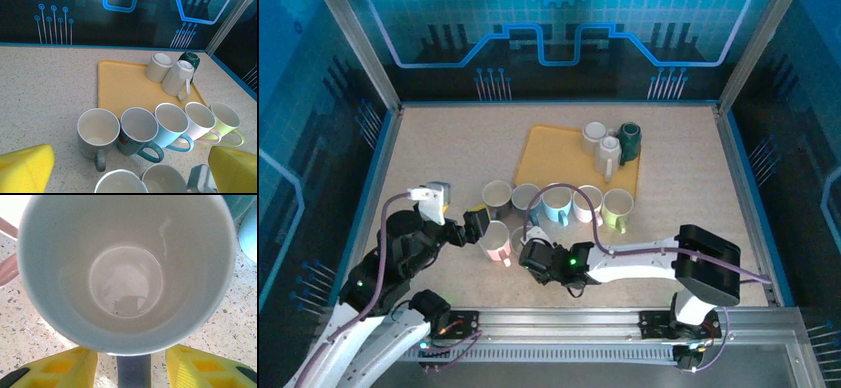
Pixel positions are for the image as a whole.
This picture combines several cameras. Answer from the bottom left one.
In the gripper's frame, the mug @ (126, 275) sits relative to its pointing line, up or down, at 22 mm up.
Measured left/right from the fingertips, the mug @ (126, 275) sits 4 mm left.
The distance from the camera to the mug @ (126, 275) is 147 mm.
